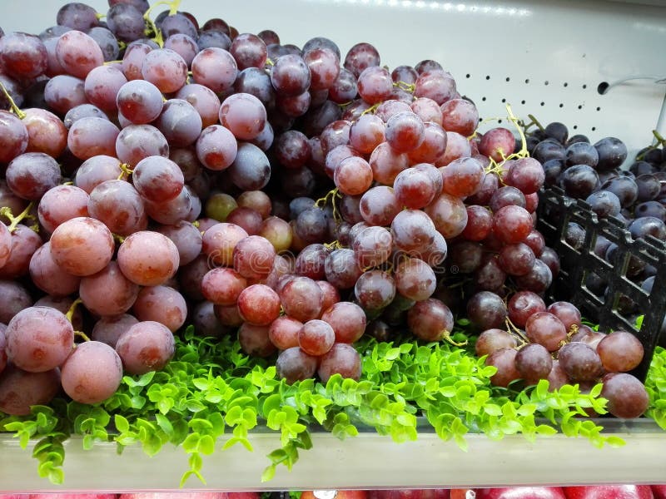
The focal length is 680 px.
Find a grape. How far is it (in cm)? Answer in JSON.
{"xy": [38, 338], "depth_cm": 25.6}
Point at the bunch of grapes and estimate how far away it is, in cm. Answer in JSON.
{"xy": [564, 353], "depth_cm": 30.4}
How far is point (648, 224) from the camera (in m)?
0.38
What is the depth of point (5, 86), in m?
0.33
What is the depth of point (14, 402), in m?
0.26
